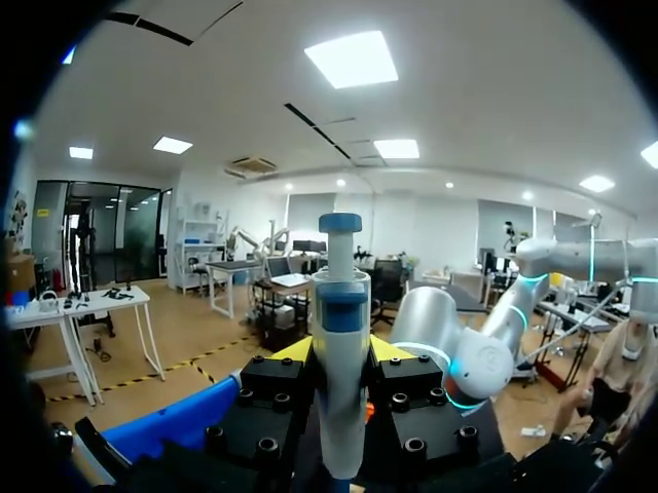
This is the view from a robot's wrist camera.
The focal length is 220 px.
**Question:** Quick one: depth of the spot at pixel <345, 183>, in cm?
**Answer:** 470.7 cm

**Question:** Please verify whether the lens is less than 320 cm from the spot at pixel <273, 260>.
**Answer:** yes

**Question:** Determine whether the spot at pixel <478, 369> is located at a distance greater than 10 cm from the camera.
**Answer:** yes

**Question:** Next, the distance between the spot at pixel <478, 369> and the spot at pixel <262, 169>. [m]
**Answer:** 4.707 m

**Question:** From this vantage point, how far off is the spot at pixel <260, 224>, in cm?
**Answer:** 574.6 cm

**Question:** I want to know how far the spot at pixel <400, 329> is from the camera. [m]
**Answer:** 0.289 m

